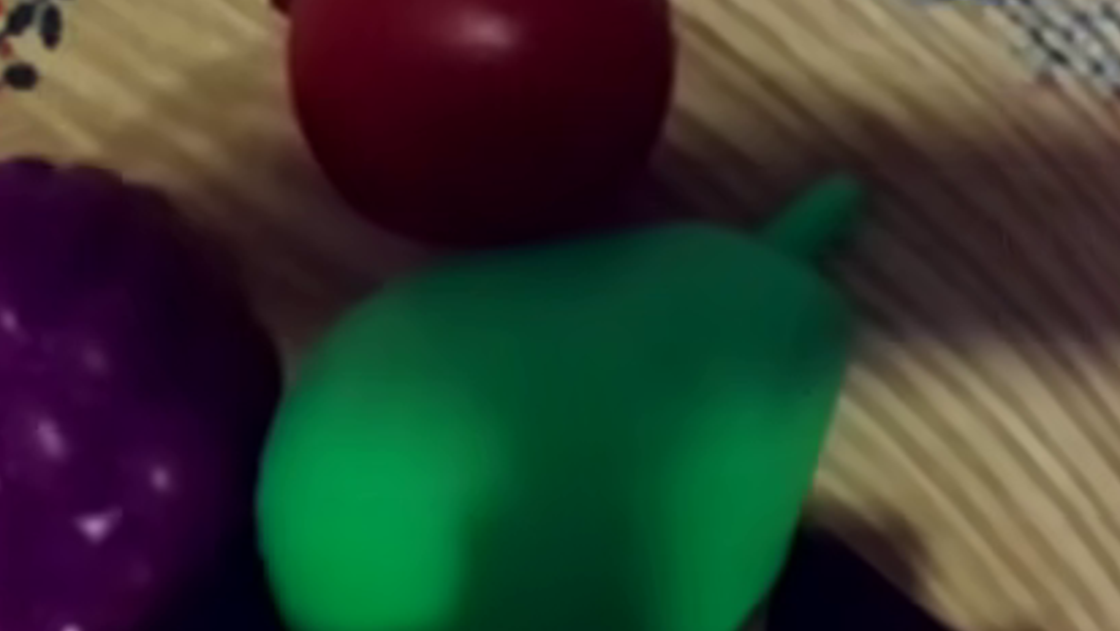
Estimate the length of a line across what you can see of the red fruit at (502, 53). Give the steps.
True size ≈ 4.9 cm
Endpoints: (293, 93), (670, 21)
Size in pixels = √((670 − 293)² + (93 − 21)²) = 384 px
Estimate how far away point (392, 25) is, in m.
0.12
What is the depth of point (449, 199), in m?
0.13
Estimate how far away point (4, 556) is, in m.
0.14
